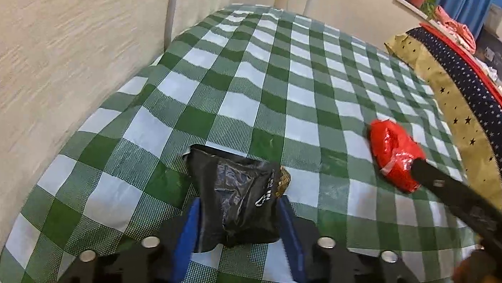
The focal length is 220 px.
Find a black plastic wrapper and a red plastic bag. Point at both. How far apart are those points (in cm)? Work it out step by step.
Black plastic wrapper: at (236, 187), depth ≈ 12.5 cm
Red plastic bag: at (395, 150), depth ≈ 16.8 cm
Gap across the image ≈ 14.9 cm
Depth gap = 16.8 − 12.5 = 4.3 cm
Straight-line distance = √(gap across the image² + depth gap²) = √(14.9² + 4.3²) = 15.5 cm
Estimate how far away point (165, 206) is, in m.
0.126
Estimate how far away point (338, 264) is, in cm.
6.3
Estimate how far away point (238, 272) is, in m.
0.115
